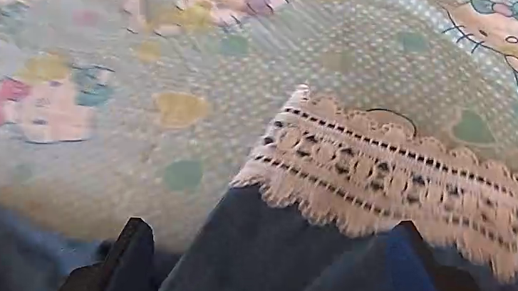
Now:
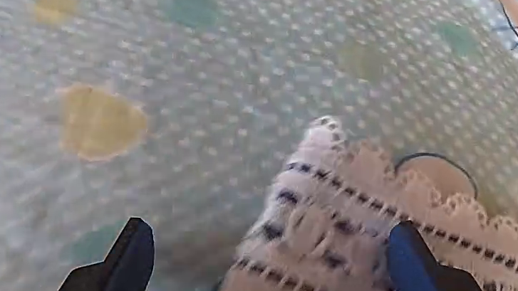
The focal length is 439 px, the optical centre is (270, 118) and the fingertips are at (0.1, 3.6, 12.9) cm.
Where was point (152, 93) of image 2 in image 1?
[210, 92]
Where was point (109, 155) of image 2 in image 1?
[186, 124]
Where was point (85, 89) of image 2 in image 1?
[170, 93]
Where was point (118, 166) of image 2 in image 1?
[191, 129]
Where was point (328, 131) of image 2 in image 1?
[302, 91]
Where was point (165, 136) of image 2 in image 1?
[218, 113]
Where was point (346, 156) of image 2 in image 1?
[311, 102]
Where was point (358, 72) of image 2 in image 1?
[335, 68]
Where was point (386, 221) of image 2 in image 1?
[338, 134]
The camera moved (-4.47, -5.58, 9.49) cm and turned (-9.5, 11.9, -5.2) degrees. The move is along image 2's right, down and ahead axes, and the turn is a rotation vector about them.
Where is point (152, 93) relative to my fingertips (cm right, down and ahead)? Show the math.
In image 1: (210, 92)
Lens distortion: small
Corrected for the turn = (210, 92) rotated by (9.5, -11.9, 5.2) degrees = (116, 4)
Disparity in y = 4 - 93 = -89 px
Pixels from centre = 4 - 118 = -114 px
Depth = (focal length * move down - pixels from centre * move ahead) / disparity = (439 * (-5.58) - (-114) * 9.49) / (-89) = (-2449.62 - (-1081.86)) / (-89) = -1367.76 / (-89) = 15.4 cm
Right of the camera: about -4.3 cm
Down from the camera: about -0.9 cm
From the fingertips = (right, down, depth) - fingertips = (-4.3, -0.9, 15.4) - (0.1, 3.6, 12.9) = (-4.4, -4.5, 2.5) cm
If I closed now, would that point be between the fingertips? no
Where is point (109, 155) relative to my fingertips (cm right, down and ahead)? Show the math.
In image 1: (186, 124)
Lens distortion: small
Corrected for the turn = (186, 124) rotated by (9.5, -11.9, 5.2) degrees = (87, 36)
Disparity in y = 36 - 155 = -119 px
Pixels from centre = 36 - 118 = -82 px
Depth = (focal length * move down - pixels from centre * move ahead) / disparity = (439 * (-5.58) - (-82) * 9.49) / (-119) = (-2449.62 - (-778.18)) / (-119) = -1671.44 / (-119) = 14.0 cm
Right of the camera: about -5.4 cm
Down from the camera: about 1.2 cm
From the fingertips = (right, down, depth) - fingertips = (-5.4, 1.2, 14.0) - (0.1, 3.6, 12.9) = (-5.5, -2.4, 1.1) cm
If I closed now, would that point be between the fingertips? no
